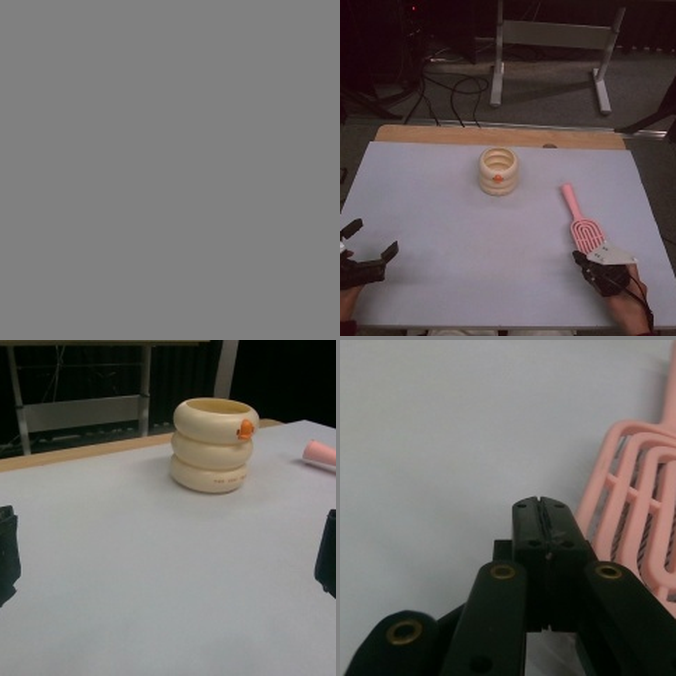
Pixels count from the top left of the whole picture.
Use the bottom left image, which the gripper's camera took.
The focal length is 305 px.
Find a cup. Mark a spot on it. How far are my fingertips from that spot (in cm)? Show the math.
Where the fingertips would meet: pixel (164, 528), depth ≈ 11.4 cm
Cup: pixel (216, 445), depth ≈ 35.0 cm
Ahead = object depth - fingertip depth = 35.0 - 11.4 = 23.6 cm
Right of the fingertips ≈ 8.0 cm
Down from the fingertips ≈ -8.0 cm
Distance = √(ahead² + right² + down²) = √(23.6² + 8.0² + (-8.0)²) = 26.2 cm
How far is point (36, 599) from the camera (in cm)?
23.3
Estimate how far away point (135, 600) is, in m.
0.23
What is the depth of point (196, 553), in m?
0.29
